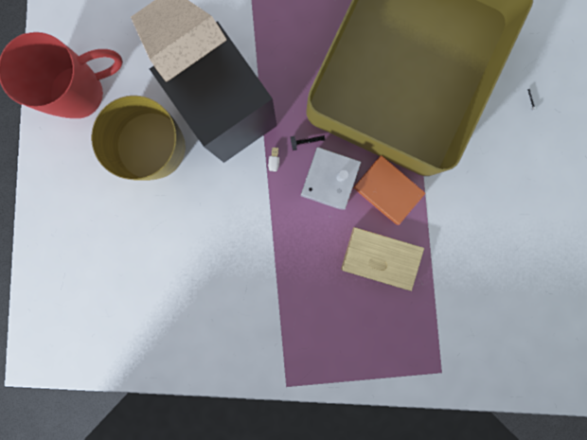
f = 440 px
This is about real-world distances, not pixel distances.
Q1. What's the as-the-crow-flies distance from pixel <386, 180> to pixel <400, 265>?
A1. 11 centimeters

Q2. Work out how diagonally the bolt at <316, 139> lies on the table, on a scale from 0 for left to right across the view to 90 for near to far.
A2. 10°

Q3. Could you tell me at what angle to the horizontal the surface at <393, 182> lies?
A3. 0°

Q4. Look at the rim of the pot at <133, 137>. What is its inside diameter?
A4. 10 centimeters

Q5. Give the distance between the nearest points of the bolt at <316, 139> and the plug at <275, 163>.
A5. 2 centimeters

